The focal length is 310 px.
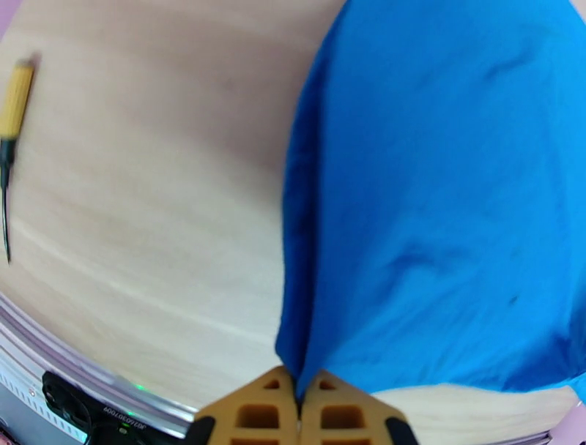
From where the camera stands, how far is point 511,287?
212 millimetres

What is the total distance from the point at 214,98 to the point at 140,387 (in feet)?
0.735

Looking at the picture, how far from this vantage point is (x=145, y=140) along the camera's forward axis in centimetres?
15.9

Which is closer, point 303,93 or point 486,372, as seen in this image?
point 303,93

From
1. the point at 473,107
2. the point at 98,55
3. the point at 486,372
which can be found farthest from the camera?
the point at 486,372

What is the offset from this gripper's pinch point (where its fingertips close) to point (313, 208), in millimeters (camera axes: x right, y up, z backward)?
(7, 60, -89)

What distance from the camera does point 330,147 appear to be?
171 millimetres

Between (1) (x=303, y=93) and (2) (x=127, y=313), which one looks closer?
(1) (x=303, y=93)

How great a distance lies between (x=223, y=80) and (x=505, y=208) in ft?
0.704

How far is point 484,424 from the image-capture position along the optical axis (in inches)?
10.78

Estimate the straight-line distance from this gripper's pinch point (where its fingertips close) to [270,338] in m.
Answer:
0.113

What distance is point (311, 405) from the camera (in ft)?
0.219

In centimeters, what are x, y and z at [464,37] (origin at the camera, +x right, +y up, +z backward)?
(11.9, 13.6, -15.9)

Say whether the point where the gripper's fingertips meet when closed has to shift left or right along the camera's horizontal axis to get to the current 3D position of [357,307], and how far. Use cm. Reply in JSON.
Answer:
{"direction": "right", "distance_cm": 3.7}

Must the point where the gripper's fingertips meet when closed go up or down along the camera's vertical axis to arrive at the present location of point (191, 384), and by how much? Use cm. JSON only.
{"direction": "down", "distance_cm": 7.1}

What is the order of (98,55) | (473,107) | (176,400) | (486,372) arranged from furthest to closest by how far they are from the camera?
1. (486,372)
2. (176,400)
3. (473,107)
4. (98,55)

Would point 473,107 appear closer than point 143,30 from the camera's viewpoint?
No

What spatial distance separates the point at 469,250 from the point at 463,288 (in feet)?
0.095

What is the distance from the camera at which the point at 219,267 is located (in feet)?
0.599

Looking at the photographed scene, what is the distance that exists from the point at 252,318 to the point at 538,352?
1.090 ft

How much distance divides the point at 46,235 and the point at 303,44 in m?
0.217

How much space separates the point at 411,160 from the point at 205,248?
0.447ft

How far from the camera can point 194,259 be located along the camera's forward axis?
0.590 ft

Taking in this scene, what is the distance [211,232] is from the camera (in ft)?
0.580

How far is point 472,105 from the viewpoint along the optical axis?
0.172 m

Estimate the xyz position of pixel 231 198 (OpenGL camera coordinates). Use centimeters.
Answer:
(-3.7, 1.7, -17.3)

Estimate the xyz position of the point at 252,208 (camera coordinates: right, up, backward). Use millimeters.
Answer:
(-25, 12, -176)
